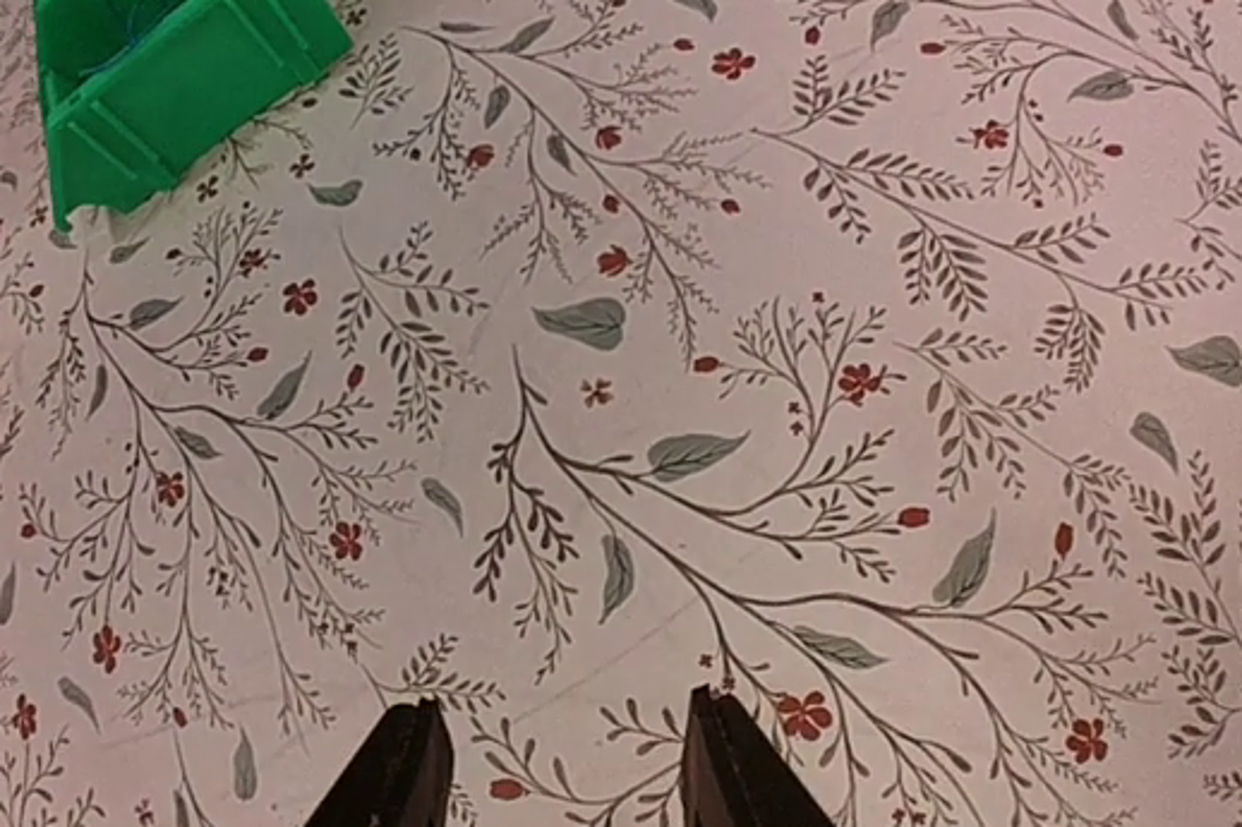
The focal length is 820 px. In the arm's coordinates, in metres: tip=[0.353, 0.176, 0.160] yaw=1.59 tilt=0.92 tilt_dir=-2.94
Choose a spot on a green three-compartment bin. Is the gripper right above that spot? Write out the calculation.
Green three-compartment bin: pixel (181, 15)
Going straight down, the gripper lands at: (679, 704)
Gap right in the picture ≈ -0.175 m
Gap up in the picture ≈ 0.259 m
Picture right, in the arm's axes = (cos(yaw), sin(yaw)) = (cos(1.59), sin(1.59)) = (-0.019, 1.000)
Picture up, in the arm's axes = (-sin(yaw), cos(yaw)) = (-1.000, -0.019)
Move = gap right × picture right + gap up × picture up = -0.175 × (-0.019, 1.000) + 0.259 × (-1.000, -0.019) = (-0.256, -0.180) m
Goal = tip + move = (0.353, 0.176) + (-0.256, -0.180) = (0.097, -0.004) m
Distance to move = √((-0.256)² + (-0.180)²) = 0.313 m
Lined up (within 0.02 m)? 0.313 ≥ 0.02, so no
